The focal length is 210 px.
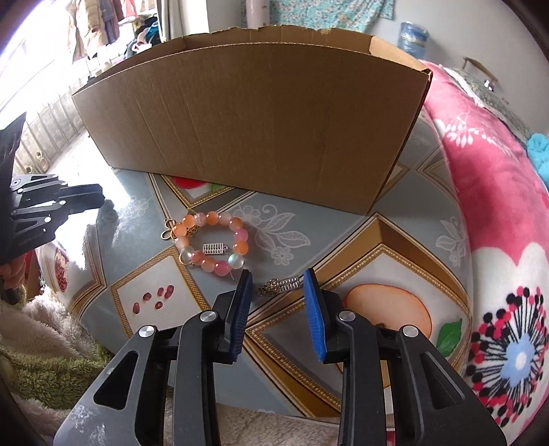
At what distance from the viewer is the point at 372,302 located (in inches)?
4.56

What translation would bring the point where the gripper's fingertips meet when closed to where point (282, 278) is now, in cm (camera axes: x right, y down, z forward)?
(0.0, -0.3, 0.1)

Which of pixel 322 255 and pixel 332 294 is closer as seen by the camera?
pixel 332 294

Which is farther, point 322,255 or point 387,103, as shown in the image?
point 322,255

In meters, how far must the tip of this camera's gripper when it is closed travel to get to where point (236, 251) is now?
0.036

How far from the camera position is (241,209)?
159 millimetres

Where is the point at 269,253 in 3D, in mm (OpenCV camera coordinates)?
(-7, 18, 140)

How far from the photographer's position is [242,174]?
0.151 m

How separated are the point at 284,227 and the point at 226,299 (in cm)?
7.3

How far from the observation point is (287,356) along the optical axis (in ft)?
0.340

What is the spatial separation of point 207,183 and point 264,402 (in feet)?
0.560

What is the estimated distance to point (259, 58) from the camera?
74 millimetres

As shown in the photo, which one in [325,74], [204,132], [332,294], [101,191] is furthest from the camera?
[101,191]

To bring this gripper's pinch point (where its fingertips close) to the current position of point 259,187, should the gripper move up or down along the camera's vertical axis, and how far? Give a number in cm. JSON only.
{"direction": "up", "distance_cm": 6.6}

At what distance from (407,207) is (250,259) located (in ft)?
0.429

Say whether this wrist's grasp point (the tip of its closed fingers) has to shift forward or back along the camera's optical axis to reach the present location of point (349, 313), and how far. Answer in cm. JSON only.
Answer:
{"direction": "back", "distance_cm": 4.9}

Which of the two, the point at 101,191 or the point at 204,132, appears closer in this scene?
the point at 204,132

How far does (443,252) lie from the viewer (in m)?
0.123

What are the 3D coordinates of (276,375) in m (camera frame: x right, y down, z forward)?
(-0.002, 0.085, 0.097)

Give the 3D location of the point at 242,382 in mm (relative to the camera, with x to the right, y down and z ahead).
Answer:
(-21, 89, 95)

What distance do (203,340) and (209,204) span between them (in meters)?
0.118

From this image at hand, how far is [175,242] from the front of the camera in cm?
14.4

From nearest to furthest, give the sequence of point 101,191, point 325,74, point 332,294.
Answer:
point 325,74 < point 332,294 < point 101,191

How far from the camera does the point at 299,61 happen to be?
7.2 centimetres

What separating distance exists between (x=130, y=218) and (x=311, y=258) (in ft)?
0.523

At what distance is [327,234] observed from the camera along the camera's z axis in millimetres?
147

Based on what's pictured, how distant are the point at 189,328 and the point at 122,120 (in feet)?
0.556
